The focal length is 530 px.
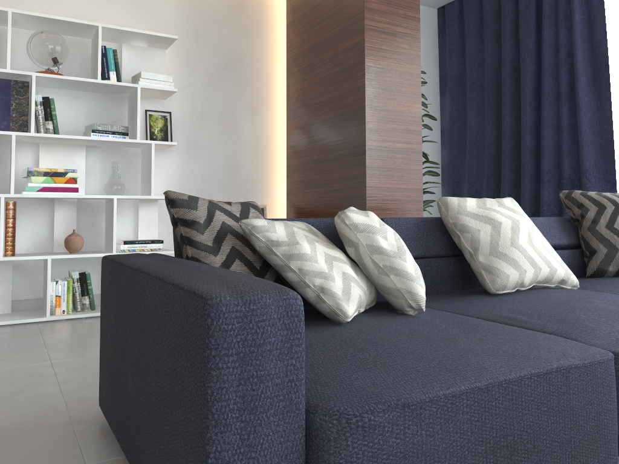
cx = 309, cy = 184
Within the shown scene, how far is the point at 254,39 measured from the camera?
4.21m

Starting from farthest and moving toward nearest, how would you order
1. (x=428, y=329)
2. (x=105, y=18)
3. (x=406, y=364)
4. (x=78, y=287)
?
(x=105, y=18) → (x=78, y=287) → (x=428, y=329) → (x=406, y=364)

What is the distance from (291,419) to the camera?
0.88 meters

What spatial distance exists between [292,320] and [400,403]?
0.82 ft

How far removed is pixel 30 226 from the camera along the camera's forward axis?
3.36 meters

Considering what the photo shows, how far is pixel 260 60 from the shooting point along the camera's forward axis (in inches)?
166

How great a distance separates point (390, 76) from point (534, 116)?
4.76 ft

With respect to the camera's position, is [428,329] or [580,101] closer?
[428,329]

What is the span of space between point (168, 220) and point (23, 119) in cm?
114

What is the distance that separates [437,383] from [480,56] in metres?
4.10

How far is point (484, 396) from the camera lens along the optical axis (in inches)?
40.5

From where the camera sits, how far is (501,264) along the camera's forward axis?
6.57 feet

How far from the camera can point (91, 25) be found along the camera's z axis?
10.9 feet

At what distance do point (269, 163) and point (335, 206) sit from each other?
0.90 metres

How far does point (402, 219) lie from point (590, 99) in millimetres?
2378

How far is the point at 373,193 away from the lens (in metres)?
3.27

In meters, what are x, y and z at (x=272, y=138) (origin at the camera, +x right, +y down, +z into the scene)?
(-0.30, -0.36, 4.24)

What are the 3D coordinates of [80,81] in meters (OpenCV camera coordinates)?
(-1.41, -0.63, 3.29)

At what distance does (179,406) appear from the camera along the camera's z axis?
93 cm

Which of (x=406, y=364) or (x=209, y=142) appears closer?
(x=406, y=364)

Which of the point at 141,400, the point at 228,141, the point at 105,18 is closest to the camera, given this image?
the point at 141,400

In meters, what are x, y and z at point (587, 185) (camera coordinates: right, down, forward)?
(1.94, 0.01, 3.72)
